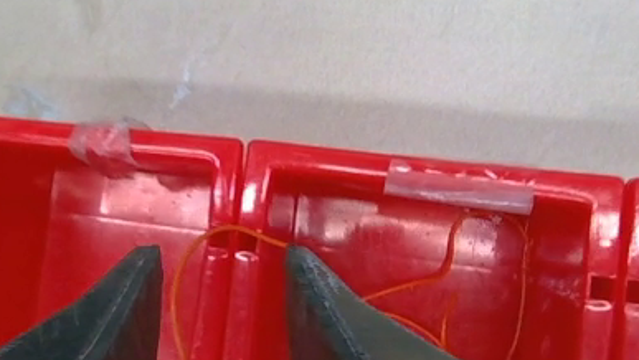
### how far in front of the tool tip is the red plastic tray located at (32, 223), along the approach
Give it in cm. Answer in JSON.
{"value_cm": 10}

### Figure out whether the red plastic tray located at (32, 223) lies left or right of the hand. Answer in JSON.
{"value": "left"}

